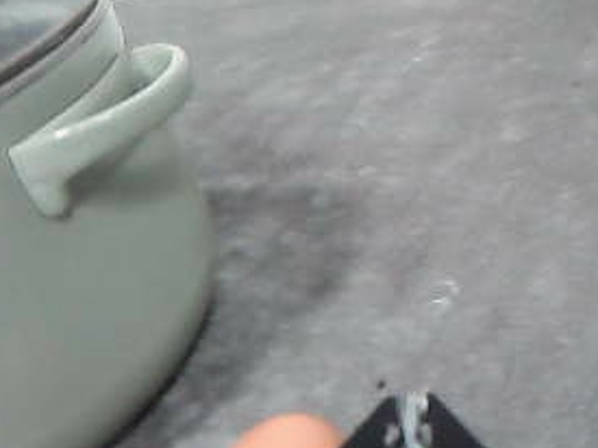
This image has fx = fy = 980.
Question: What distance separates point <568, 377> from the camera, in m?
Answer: 0.320 m

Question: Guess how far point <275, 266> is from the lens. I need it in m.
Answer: 0.442 m

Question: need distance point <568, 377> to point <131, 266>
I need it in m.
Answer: 0.151 m

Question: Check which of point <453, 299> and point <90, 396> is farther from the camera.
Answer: point <453, 299>

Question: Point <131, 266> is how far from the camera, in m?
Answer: 0.336 m

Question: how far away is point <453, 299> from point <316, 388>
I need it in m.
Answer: 0.065 m

